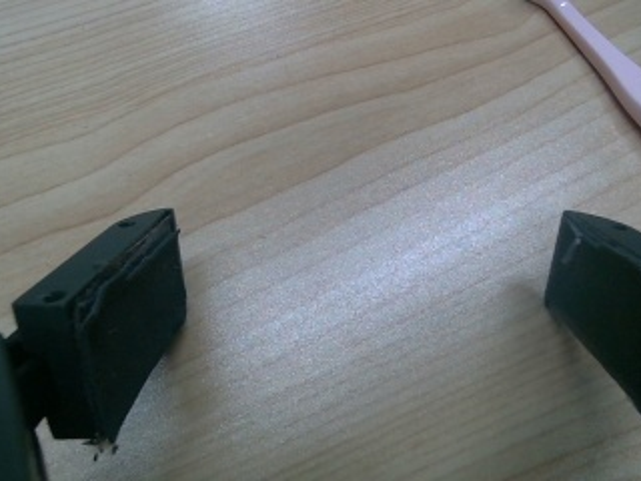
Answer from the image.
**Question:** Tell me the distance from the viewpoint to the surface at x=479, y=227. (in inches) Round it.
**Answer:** 4 in

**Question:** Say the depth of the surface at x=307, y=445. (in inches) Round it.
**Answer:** 4 in

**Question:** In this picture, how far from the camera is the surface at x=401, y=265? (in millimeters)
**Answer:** 105 mm

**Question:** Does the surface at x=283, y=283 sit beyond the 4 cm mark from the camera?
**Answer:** yes

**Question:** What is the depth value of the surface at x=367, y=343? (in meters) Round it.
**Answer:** 0.10 m

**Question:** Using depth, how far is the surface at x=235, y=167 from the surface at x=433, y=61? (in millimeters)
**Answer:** 69 mm

